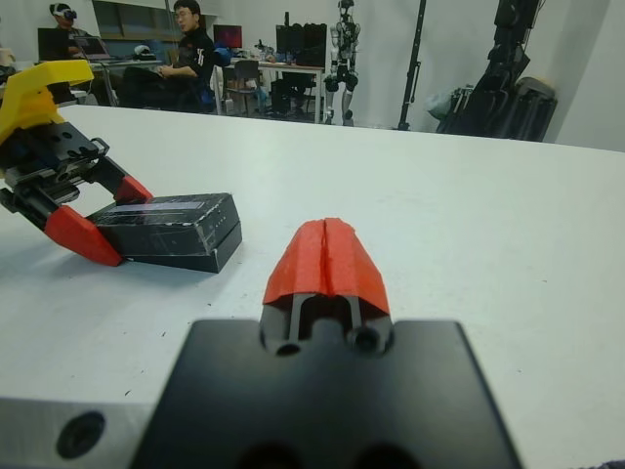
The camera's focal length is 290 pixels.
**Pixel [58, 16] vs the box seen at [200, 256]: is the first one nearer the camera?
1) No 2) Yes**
1) No

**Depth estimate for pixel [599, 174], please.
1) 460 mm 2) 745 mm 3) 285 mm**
1) 460 mm

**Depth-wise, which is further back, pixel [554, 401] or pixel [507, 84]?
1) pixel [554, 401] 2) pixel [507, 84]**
2) pixel [507, 84]

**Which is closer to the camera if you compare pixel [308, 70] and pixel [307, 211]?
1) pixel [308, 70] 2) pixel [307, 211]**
2) pixel [307, 211]

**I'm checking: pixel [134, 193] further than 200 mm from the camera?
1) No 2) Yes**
2) Yes

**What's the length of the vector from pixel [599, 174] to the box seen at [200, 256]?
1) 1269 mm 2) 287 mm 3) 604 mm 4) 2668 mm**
3) 604 mm

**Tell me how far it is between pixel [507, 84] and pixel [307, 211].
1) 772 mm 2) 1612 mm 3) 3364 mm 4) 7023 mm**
2) 1612 mm

